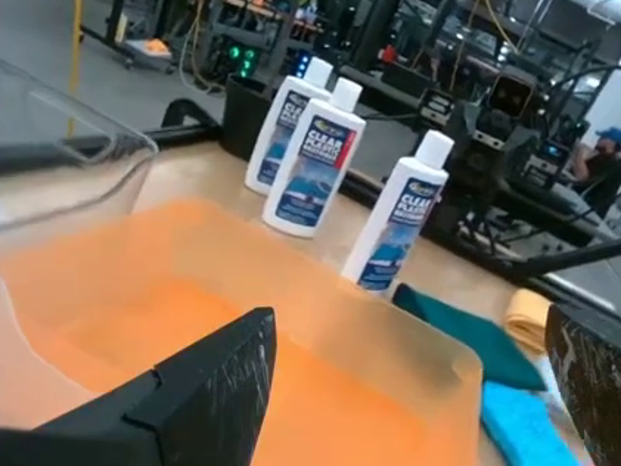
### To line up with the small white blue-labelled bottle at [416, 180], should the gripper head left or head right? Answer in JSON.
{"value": "right"}

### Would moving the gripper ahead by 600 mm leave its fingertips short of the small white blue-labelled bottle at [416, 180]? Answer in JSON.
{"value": false}

